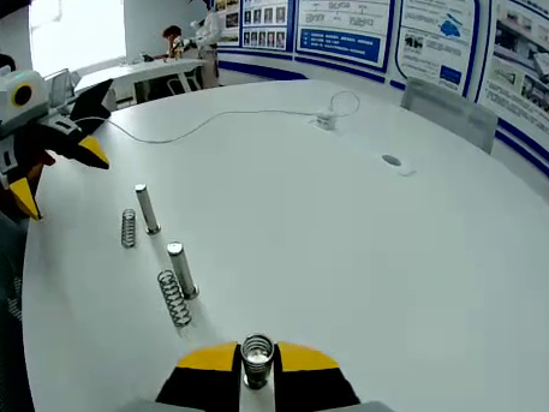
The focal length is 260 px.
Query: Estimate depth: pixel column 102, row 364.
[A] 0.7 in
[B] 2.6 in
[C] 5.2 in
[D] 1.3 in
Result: [C]
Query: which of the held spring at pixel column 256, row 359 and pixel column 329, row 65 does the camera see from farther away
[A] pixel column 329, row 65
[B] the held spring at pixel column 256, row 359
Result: [A]
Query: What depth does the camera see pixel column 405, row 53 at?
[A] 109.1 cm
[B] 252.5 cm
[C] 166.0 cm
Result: [C]
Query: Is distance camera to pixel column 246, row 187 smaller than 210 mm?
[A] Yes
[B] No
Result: [B]
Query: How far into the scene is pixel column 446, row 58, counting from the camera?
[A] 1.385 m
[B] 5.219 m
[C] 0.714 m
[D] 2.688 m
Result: [A]
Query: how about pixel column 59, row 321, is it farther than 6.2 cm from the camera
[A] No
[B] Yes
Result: [B]
